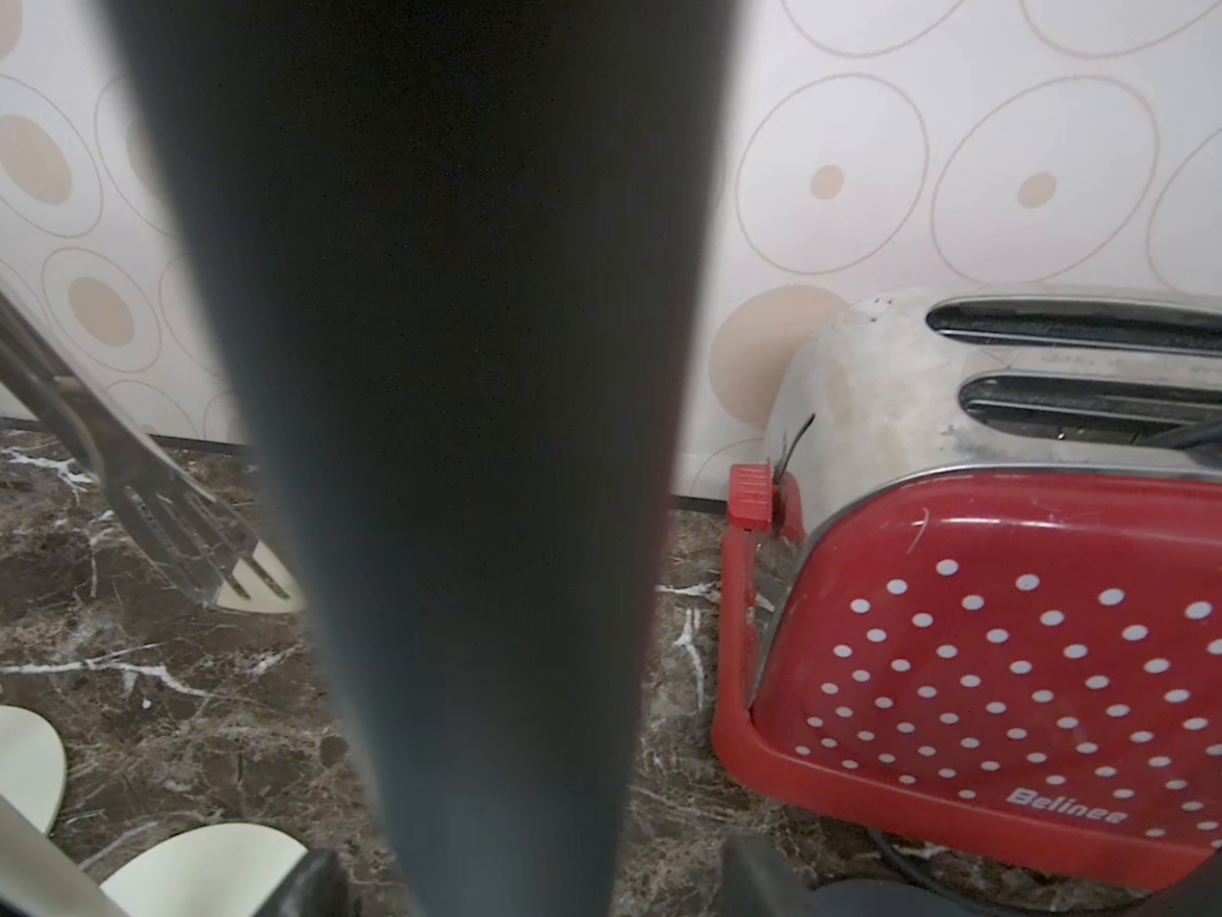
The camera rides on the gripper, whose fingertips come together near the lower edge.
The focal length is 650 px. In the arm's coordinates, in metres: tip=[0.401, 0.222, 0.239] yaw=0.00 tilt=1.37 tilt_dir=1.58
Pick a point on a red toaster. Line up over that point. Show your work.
Red toaster: pixel (1063, 682)
Going straight down, the gripper lands: below the image
Error right in the image ~ 0.183 m
Error up in the image ~ 0.103 m
Image right, in the arm's axes = (cos(yaw), sin(yaw)) = (cos(0.00), sin(0.00)) = (1.000, 0.000)
Image up, in the arm's axes = (-sin(yaw), cos(yaw)) = (0.000, 1.000)
Move = error right * image right + error up * image up = 0.183 * (1.000, 0.000) + 0.103 * (0.000, 1.000) = (0.183, 0.103) m
New position = tip + move = (0.401, 0.222) + (0.183, 0.103) = (0.584, 0.325) m
Length of the move = sqrt(0.183**2 + 0.103**2) = 0.210 m
Lined up already (within 0.02 m)? 0.210 >= 0.02, so no
